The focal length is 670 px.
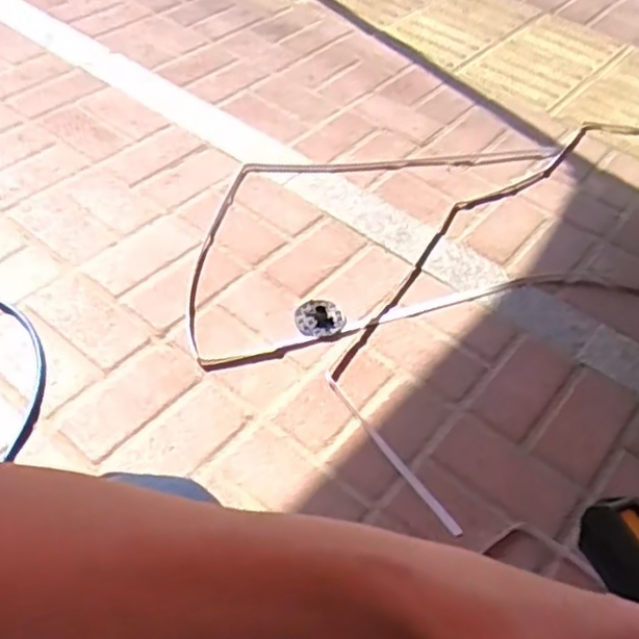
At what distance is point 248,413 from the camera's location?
922 mm

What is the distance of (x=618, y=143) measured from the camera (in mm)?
1303

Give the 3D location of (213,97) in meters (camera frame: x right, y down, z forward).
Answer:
(-0.212, -0.445, 1.333)

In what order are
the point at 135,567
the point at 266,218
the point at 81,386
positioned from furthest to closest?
the point at 266,218 > the point at 81,386 > the point at 135,567

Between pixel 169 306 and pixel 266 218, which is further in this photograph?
pixel 266 218

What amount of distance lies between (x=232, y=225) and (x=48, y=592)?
929 mm

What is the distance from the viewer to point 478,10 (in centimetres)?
156.1

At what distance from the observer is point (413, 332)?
1000 millimetres

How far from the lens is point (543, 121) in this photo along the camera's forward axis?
132.9cm

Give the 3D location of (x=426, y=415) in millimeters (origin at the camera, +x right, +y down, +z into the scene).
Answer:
(148, 133, 920)

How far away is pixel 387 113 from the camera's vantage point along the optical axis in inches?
51.87

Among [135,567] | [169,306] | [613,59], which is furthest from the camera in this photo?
[613,59]

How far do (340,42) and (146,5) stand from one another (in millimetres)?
481

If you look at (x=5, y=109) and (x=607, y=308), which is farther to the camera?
(x=5, y=109)

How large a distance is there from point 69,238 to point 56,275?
7.7cm

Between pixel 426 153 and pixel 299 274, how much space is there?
0.393 metres

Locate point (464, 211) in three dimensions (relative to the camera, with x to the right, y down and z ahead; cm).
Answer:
(25.4, -18.8, 116.3)

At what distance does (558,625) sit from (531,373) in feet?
2.571

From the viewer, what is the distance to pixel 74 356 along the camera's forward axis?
0.956 m

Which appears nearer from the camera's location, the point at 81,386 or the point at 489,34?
the point at 81,386

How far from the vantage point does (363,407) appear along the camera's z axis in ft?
3.027

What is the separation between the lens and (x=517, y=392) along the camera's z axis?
945 mm

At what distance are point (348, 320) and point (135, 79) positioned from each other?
2.493ft
